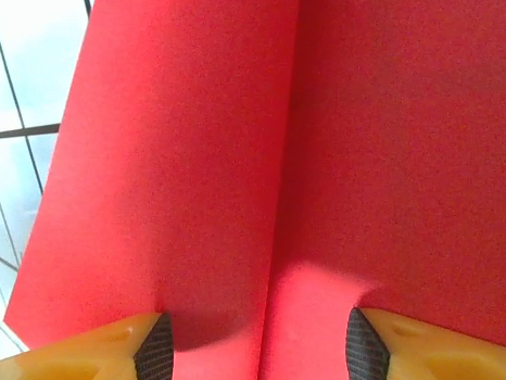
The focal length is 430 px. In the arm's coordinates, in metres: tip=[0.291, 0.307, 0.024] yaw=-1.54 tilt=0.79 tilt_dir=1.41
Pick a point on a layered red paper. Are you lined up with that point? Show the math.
Layered red paper: at (303, 134)
Spot straight below the gripper: (272, 324)
Offset right in the image ~ 0.001 m
Offset up in the image ~ 0.042 m
Image right, in the arm's axes = (cos(yaw), sin(yaw)) = (cos(-1.54), sin(-1.54)) = (0.031, -1.000)
Image up, in the arm's axes = (-sin(yaw), cos(yaw)) = (1.000, 0.031)
Move = offset right * image right + offset up * image up = 0.001 * (0.031, -1.000) + 0.042 * (1.000, 0.031) = (0.042, 0.000) m
Goal = tip + move = (0.291, 0.307) + (0.042, 0.000) = (0.333, 0.307) m
Length of the move = sqrt(0.042**2 + 0.000**2) = 0.042 m
Lined up (within 0.02 m)? 0.042 >= 0.02, so no
